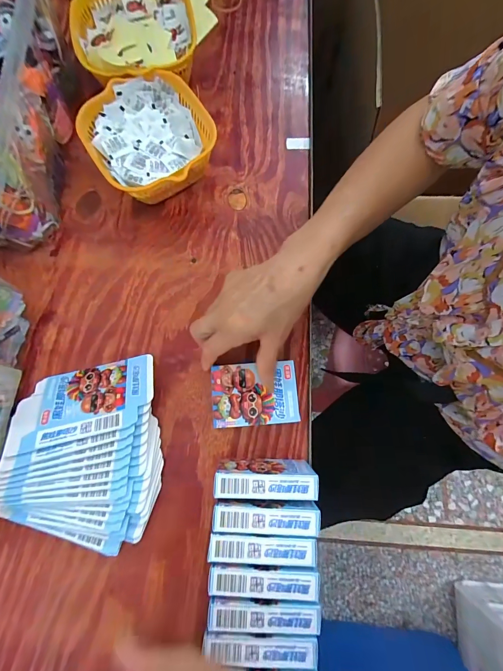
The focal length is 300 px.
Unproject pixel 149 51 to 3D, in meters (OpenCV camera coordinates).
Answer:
(-0.125, -0.349, 0.371)

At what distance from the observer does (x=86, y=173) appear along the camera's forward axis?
395 millimetres

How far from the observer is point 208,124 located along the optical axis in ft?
1.14

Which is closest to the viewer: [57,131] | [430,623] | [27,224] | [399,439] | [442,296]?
[442,296]

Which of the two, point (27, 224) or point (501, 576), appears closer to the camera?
point (27, 224)

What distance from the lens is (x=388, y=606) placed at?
0.86 metres

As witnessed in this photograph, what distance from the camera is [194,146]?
0.38 meters

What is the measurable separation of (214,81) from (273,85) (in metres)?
0.08

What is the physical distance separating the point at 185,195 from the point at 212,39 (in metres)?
0.26

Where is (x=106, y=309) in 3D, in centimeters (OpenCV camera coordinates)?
(-17.5, -3.1, 36.5)

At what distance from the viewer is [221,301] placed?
30.1 centimetres

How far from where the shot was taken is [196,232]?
14.99 inches

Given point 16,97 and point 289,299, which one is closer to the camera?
point 289,299

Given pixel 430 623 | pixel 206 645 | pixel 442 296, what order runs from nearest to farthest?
pixel 206 645
pixel 442 296
pixel 430 623

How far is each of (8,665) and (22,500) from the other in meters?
0.16

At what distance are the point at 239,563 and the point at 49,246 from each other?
0.41 metres

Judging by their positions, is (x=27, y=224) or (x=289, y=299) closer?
(x=289, y=299)

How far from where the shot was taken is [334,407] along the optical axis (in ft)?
1.70

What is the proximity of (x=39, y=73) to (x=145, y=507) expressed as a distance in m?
0.48

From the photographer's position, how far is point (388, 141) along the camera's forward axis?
29.4 cm

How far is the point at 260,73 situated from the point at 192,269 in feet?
1.03

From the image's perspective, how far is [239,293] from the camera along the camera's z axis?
0.946ft

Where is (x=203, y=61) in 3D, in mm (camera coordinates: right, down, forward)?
(-69, -389, 428)
